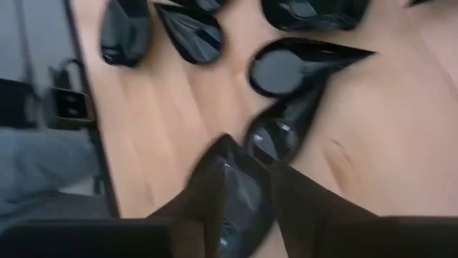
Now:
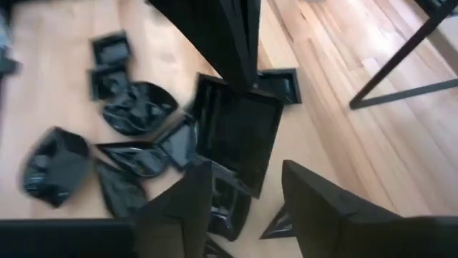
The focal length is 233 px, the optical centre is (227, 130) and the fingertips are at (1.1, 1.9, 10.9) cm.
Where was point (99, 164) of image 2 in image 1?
[159, 10]
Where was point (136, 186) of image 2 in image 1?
[205, 24]
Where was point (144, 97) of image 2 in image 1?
out of view
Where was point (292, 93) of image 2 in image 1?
out of view
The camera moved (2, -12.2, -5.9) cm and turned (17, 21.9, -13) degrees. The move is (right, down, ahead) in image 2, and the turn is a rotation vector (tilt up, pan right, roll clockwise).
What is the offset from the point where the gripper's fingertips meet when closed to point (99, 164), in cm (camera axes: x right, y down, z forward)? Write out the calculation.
In image 1: (159, 10)
Lens distortion: small
Without the rotation = (159, 10) rotated by (-17, -21.9, 13) degrees = (86, 52)
Disparity in y = 52 − 164 = -112 px
Pixels from centre = 52 − 130 = -78 px
Depth = (focal length × move down − pixels from centre × move ahead) ÷ disparity = (233 × (-12.2) − (-78) × (-5.9)) ÷ (-112) = (-2842.6 − 460.2) ÷ (-112) = -3302.8 ÷ (-112) = 29.5 cm
Right of the camera ≈ -16.4 cm
Down from the camera ≈ 4.3 cm
Offset = (right, down, depth) − fingertips = (-16.4, 4.3, 29.5) − (1.1, 1.9, 10.9) = (-17.5, 2.4, 18.6) cm
Between the fingers? no
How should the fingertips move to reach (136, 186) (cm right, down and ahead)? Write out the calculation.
In image 1: (205, 24)
Lens distortion: small
Without the rotation = (205, 24) rotated by (-17, -21.9, 13) degrees = (132, 81)
Disparity in y = 81 − 186 = -105 px
Pixels from centre = 81 − 130 = -49 px
Depth = (focal length × move down − pixels from centre × move ahead) ÷ disparity = (233 × (-12.2) − (-49) × (-5.9)) ÷ (-105) = (-2842.6 − 289.1) ÷ (-105) = -3131.7 ÷ (-105) = 29.8 cm
Right of the camera = (x − centre x) × depth ÷ focal length = (136 − 227) × 29.8 ÷ 233 = -11.6 cm
Down from the camera = (y − centre y) × depth ÷ focal length = (186 − 130) × 29.8 ÷ 233 = 7.2 cm
Offset = (right, down, depth) − fingertips = (-11.6, 7.2, 29.8) − (1.1, 1.9, 10.9) = (-12.7, 5.3, 18.9) cm
Between the fingers? no
